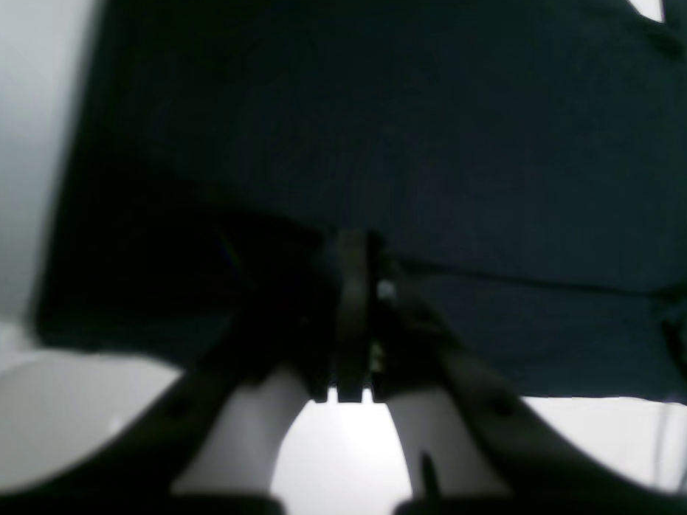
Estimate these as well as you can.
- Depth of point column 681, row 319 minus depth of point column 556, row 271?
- 0.073 meters.
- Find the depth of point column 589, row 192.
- 0.314 meters.
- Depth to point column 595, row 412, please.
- 0.324 meters.
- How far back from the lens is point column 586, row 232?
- 0.310 meters.
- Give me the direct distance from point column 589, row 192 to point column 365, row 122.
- 0.204 meters.
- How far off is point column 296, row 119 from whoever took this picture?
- 0.204 meters.
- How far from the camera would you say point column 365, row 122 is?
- 0.222 meters.
